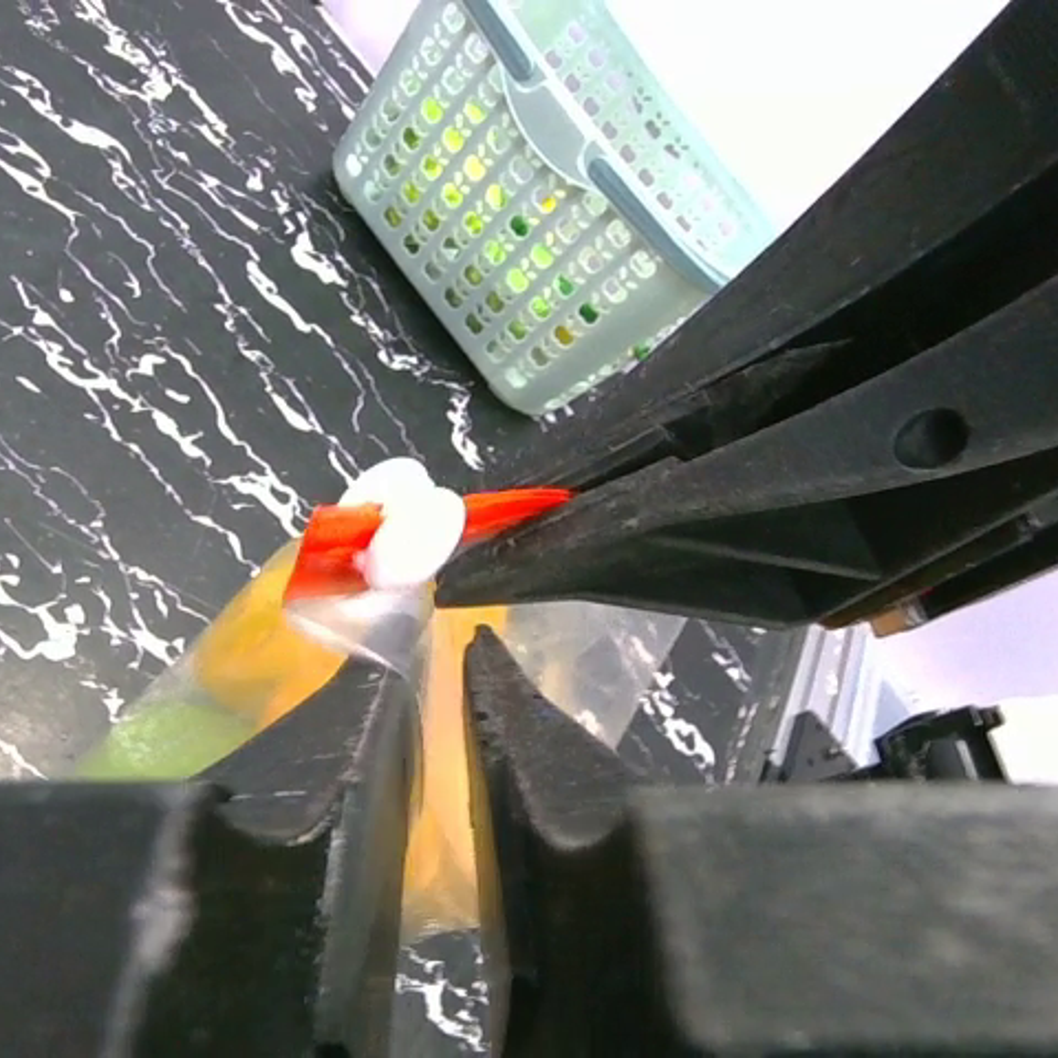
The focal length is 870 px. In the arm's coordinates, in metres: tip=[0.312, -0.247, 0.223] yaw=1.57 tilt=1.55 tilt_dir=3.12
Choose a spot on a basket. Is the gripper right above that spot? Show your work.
Basket: pixel (530, 175)
Spot straight below the gripper: (43, 904)
Error right in the image ~ 0.115 m
Error up in the image ~ 0.385 m
Image right, in the arm's axes = (cos(yaw), sin(yaw)) = (cos(1.57), sin(1.57)) = (0.001, 1.000)
Image up, in the arm's axes = (-sin(yaw), cos(yaw)) = (-1.000, 0.001)
Move = error right * image right + error up * image up = 0.115 * (0.001, 1.000) + 0.385 * (-1.000, 0.001) = (-0.385, 0.115) m
Goal = tip + move = (0.312, -0.247) + (-0.385, 0.115) = (-0.073, -0.132) m
Length of the move = sqrt((-0.385)**2 + 0.115**2) = 0.402 m
Lined up (within 0.02 m)? 0.402 >= 0.02, so no
